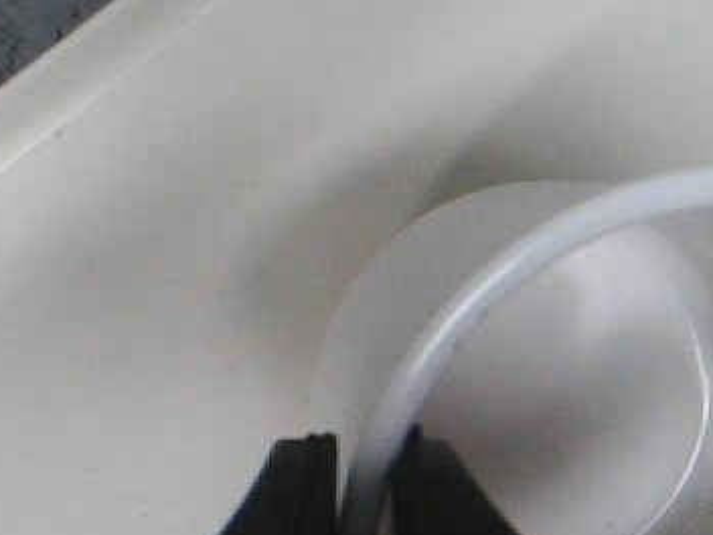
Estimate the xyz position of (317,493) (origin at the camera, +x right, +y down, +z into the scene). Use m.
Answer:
(-0.004, 0.024, 0.104)

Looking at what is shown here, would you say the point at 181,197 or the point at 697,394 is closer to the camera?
the point at 697,394

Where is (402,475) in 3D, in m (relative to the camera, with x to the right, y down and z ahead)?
(0.005, 0.022, 0.106)

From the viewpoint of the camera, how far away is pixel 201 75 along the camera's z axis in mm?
213

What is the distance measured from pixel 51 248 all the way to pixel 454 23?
0.098 meters

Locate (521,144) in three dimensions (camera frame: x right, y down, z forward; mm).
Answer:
(35, -26, 212)

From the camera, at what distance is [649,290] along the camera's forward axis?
18.8 cm

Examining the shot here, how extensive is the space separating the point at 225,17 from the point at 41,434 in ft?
0.316

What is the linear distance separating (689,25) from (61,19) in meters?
0.135

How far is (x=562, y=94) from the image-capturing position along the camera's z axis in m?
0.212

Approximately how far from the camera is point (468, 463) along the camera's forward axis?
0.639 ft

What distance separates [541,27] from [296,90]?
54mm

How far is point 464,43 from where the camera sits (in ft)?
0.700

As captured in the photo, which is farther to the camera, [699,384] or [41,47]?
[41,47]

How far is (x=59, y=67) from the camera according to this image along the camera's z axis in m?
0.206

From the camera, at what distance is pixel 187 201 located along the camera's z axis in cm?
21.1

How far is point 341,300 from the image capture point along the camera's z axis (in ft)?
0.682

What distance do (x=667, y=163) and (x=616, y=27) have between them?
0.102 ft

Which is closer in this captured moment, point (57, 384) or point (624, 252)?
point (624, 252)

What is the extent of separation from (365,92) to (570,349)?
0.070 meters

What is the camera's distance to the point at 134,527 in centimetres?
20.7
